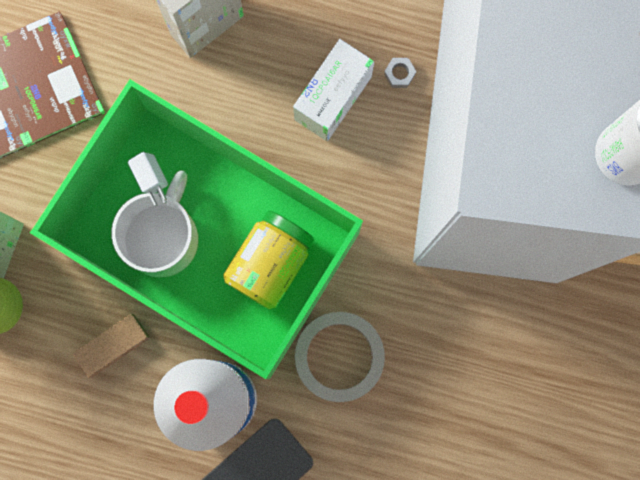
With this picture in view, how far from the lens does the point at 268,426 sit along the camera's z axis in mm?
1352

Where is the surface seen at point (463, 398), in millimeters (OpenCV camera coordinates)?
(167, 185, 1365)

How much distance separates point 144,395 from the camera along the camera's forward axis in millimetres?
1364

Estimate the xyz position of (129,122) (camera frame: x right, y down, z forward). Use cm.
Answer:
(-22.2, -13.7, 136.1)

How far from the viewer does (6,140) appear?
1.383m

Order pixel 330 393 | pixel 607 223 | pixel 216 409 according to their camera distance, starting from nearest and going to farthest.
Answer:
pixel 607 223
pixel 216 409
pixel 330 393

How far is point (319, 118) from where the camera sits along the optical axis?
132.9cm

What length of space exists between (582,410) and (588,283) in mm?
149

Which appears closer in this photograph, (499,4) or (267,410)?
(499,4)

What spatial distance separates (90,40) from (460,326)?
560 millimetres

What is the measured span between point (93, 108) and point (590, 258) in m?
0.618

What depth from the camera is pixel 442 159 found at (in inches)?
45.53

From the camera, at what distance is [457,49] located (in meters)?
1.146

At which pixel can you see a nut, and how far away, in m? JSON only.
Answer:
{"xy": [400, 63], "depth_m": 1.396}

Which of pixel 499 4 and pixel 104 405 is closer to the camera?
pixel 499 4

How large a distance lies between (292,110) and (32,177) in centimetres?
32.0

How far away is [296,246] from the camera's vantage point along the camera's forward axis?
1.317 meters

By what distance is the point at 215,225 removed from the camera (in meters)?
1.384
